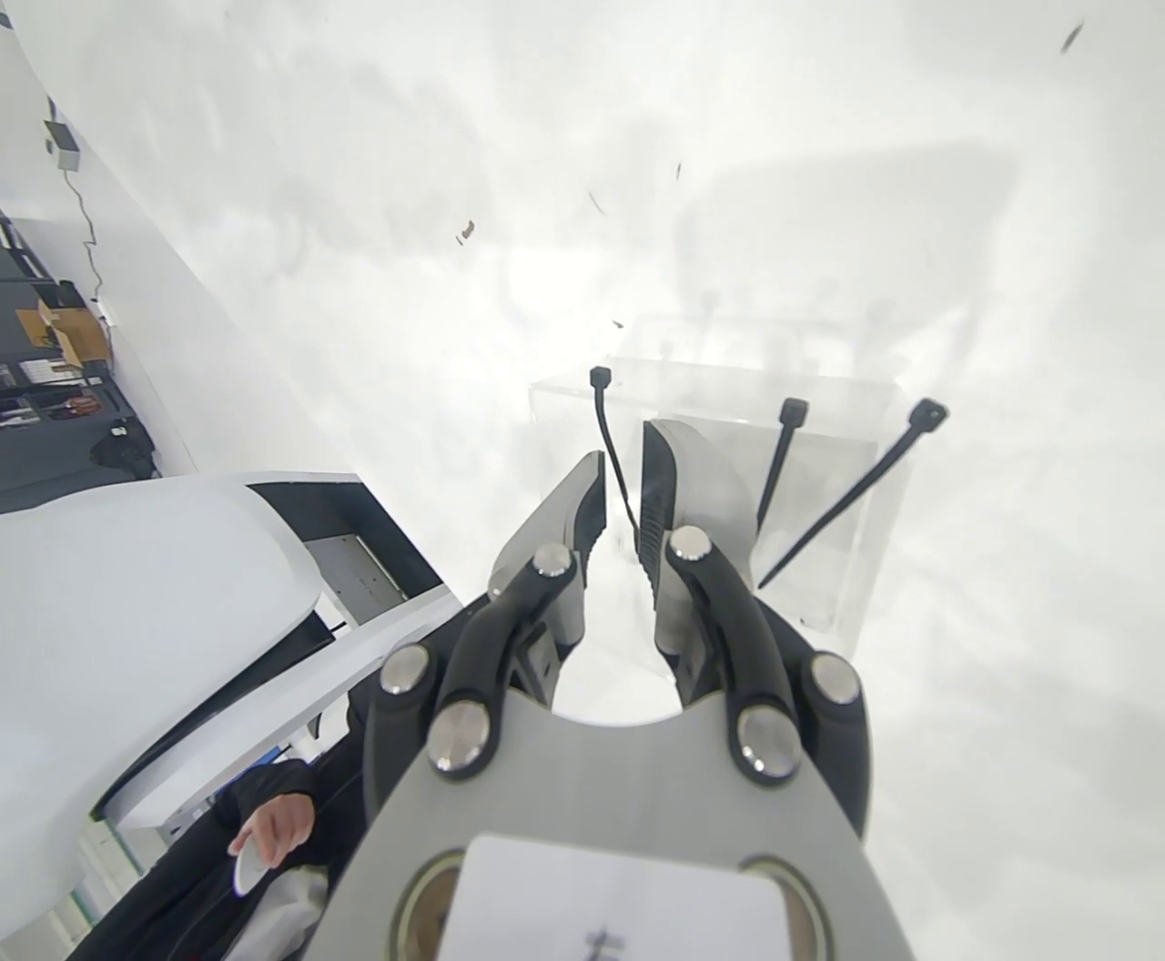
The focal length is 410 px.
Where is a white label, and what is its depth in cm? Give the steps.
Position in the image: (528, 899)
Opposite edges: (454, 898), (782, 898)
Apparent size = 782 - 454 = 328 px
Real size: about 3.6 cm
Depth = focal length * real size / apparent size = 410 * 3.6 / 328 = 4.5 cm
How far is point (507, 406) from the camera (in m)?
0.182
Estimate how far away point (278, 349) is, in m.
0.278
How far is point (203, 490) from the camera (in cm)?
31.8
